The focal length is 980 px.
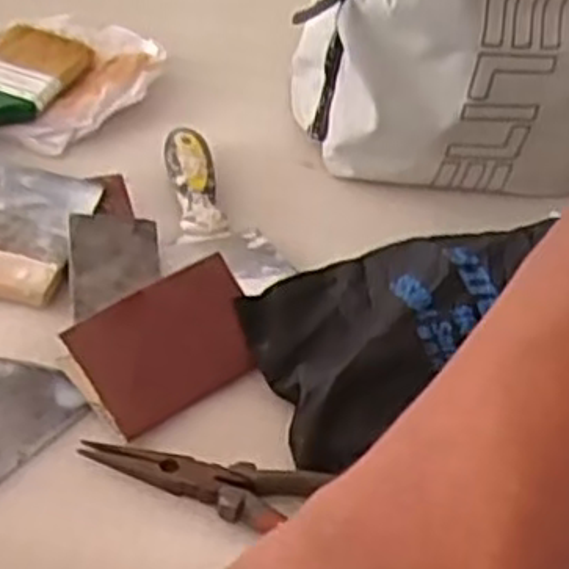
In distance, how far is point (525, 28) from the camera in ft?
2.14

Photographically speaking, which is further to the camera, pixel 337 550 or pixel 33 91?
pixel 33 91

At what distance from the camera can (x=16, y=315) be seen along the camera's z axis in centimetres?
63.3

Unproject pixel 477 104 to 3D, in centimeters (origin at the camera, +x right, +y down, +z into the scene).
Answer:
(13.5, -12.5, 69.0)

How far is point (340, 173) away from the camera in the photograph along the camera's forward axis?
0.78 m

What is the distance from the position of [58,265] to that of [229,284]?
0.12 metres

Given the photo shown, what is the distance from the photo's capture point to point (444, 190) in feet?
2.57

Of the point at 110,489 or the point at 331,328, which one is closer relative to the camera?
the point at 110,489

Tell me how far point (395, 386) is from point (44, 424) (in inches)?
8.07

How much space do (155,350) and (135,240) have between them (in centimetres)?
12.1

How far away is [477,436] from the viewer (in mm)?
193

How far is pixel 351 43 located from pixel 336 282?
0.17m

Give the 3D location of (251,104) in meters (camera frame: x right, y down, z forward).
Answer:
(-0.028, -0.152, 0.837)

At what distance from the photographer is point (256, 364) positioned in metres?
0.61

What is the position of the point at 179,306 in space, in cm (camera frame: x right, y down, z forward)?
(-6.4, 1.4, 60.0)

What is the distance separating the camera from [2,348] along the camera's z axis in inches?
24.41

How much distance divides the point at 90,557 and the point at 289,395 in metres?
0.15

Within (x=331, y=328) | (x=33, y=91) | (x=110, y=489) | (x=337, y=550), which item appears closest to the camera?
(x=337, y=550)

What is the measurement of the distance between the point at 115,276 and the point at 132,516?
179 millimetres

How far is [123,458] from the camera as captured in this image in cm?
55.1

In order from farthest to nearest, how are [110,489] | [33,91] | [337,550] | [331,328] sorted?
1. [33,91]
2. [331,328]
3. [110,489]
4. [337,550]

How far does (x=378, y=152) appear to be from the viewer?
744mm
